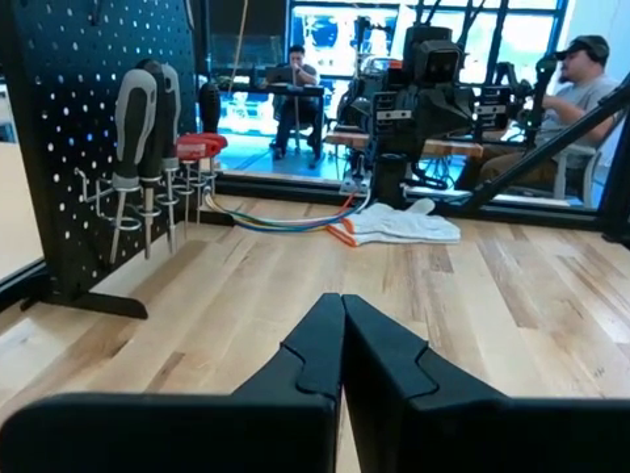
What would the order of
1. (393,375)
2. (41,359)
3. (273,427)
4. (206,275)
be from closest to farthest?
(273,427) → (393,375) → (41,359) → (206,275)

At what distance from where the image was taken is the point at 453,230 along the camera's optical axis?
1.867 feet

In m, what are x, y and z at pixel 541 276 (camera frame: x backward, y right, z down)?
(-0.474, 0.249, 0.044)

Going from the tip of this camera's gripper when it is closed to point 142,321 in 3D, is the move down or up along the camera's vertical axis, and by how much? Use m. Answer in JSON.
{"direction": "down", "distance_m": 0.053}

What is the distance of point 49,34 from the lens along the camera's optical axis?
322 millimetres

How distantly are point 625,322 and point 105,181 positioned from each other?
0.51 metres

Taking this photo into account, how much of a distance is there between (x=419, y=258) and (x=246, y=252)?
0.658 ft

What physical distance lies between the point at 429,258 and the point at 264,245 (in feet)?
0.64

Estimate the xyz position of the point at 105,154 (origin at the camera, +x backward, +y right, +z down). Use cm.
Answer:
(-40.1, -20.2, -7.9)

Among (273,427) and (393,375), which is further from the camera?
(393,375)

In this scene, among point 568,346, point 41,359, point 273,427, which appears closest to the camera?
point 273,427

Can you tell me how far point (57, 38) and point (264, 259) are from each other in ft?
0.91

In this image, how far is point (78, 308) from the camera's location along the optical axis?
14.90 inches

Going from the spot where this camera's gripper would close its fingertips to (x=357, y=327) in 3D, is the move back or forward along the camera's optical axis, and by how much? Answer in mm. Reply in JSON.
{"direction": "back", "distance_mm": 26}

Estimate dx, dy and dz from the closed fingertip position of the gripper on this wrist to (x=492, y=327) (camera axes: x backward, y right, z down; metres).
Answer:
(-0.274, 0.152, 0.062)

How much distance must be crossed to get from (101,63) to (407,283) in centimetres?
36.4

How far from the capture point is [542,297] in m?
0.43

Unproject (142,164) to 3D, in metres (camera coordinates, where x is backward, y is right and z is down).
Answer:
(-0.421, -0.174, -0.072)

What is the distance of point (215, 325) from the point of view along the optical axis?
363 mm

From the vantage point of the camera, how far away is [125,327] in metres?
0.35

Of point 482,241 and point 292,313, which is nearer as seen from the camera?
point 292,313

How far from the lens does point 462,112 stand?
1.681 ft

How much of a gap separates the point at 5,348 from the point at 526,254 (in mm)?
541

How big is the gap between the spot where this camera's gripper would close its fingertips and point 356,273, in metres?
0.35

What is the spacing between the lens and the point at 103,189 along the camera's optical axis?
0.40m

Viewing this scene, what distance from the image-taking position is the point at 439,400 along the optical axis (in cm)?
5.8

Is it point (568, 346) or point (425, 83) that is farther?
point (425, 83)
